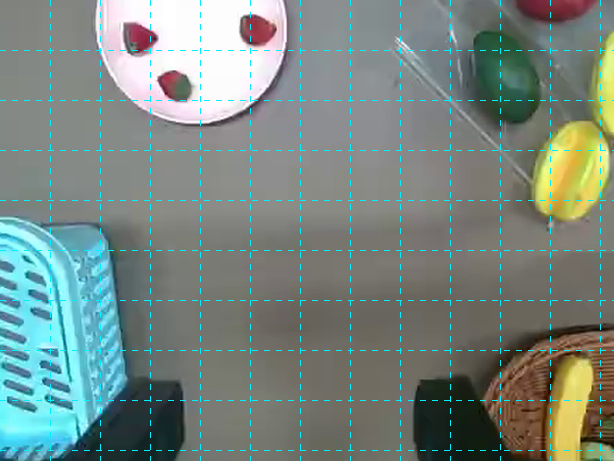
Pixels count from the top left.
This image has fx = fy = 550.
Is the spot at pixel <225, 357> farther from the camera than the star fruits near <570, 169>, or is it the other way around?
The spot at pixel <225, 357>.

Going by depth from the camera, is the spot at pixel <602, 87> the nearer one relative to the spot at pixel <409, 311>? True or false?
True.

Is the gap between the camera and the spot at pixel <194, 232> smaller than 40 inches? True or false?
True.

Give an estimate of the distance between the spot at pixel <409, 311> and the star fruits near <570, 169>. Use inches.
9.5 inches.

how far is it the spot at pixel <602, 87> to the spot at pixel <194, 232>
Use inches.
17.5 inches.

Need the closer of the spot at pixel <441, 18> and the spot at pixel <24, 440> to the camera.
The spot at pixel <441, 18>.

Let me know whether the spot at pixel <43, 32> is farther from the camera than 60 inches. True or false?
False.

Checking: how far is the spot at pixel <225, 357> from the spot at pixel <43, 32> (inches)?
16.5 inches.

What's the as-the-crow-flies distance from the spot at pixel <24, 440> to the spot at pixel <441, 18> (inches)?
27.1 inches.

